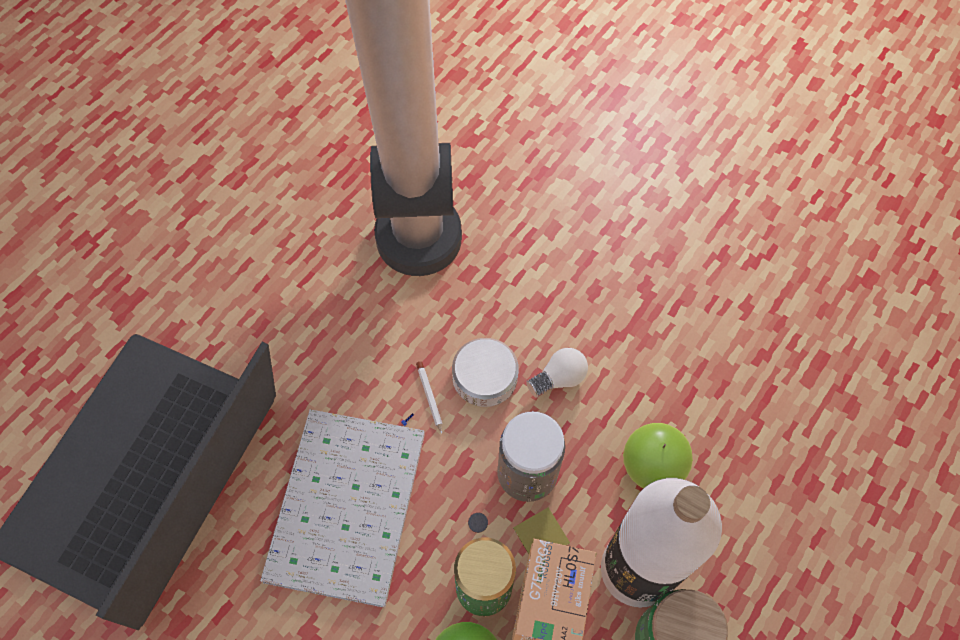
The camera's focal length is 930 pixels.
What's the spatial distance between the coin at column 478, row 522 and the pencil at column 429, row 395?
Somewhere around 0.174 m.
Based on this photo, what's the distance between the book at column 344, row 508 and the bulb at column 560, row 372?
approx 0.313 m
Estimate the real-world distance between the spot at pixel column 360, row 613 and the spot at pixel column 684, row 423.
It's about 0.463 m.
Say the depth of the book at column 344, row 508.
Around 1.118 m.
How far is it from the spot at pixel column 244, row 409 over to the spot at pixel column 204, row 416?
Roughly 0.150 m.
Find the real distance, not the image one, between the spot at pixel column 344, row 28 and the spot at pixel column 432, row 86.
~0.626 m
